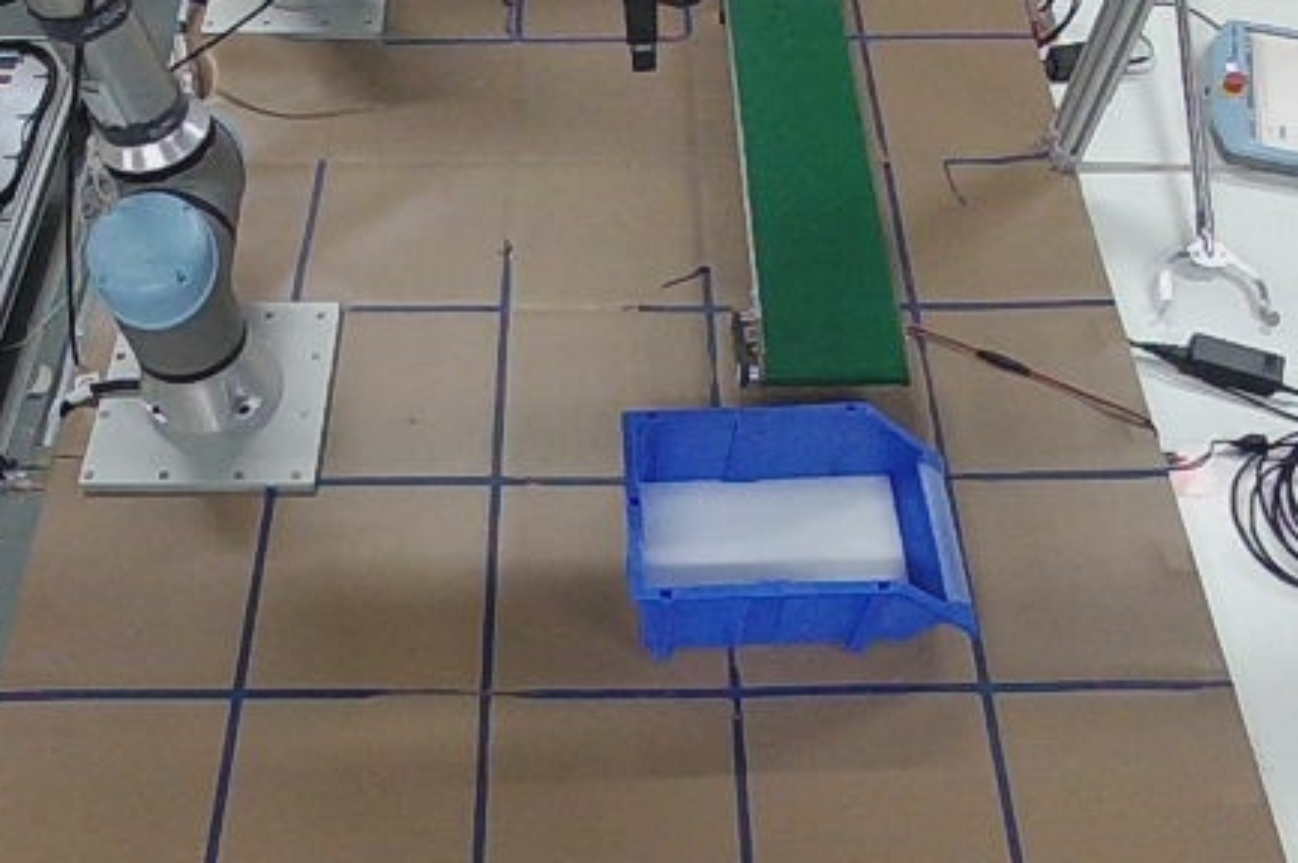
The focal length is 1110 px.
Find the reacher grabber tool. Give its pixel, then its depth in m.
(1203, 250), 1.427 m
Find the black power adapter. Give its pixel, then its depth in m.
(1254, 367), 1.322 m
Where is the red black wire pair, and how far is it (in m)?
(996, 361), 1.256 m
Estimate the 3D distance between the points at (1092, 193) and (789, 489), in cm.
71.0
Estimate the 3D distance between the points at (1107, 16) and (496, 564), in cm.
91.4
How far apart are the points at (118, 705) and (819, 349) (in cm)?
79.3
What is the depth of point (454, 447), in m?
1.204
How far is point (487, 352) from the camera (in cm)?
126.7
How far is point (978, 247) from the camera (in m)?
1.340
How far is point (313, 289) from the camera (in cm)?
131.5
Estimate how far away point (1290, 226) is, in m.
1.456
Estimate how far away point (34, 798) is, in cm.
101.5
